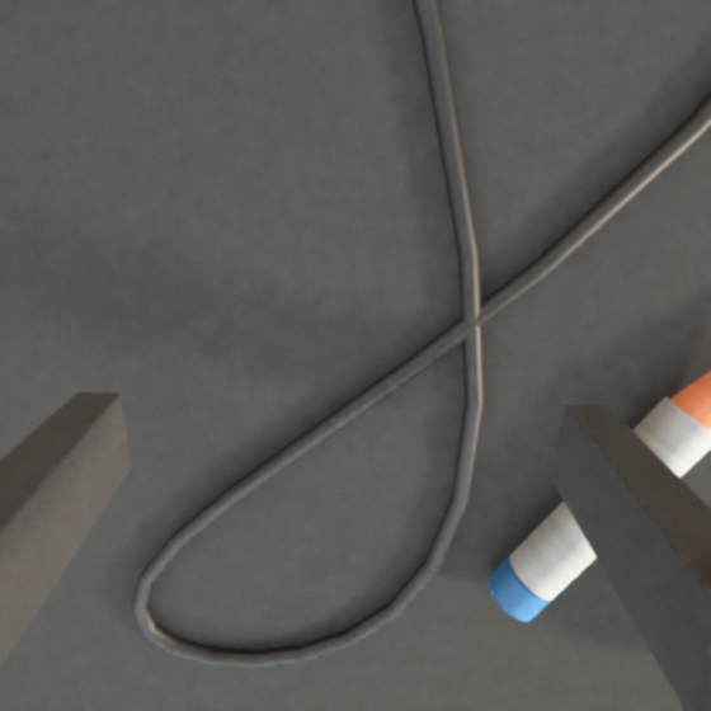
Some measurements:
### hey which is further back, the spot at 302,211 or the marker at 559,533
marker at 559,533

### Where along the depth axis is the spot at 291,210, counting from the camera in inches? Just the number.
4.7

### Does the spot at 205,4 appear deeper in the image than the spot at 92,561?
no

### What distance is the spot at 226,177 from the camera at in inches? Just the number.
4.6

